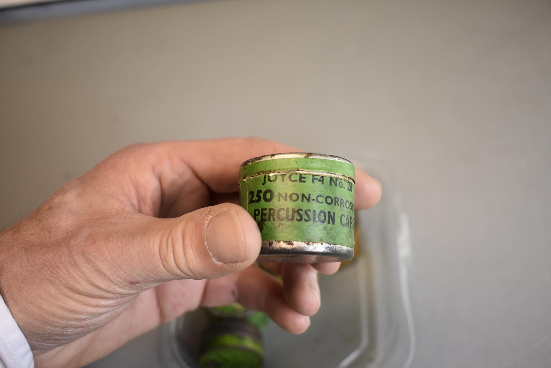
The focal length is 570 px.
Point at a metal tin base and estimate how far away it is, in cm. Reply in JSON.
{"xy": [303, 252], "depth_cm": 18.8}
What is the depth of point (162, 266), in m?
0.185
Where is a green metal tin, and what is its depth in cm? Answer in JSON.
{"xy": [300, 205], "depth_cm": 18.9}
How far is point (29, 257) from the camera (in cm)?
19.3
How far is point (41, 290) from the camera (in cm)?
19.2
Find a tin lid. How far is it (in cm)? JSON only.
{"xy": [297, 164], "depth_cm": 19.0}
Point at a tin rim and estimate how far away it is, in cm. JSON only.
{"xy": [295, 156], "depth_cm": 19.0}
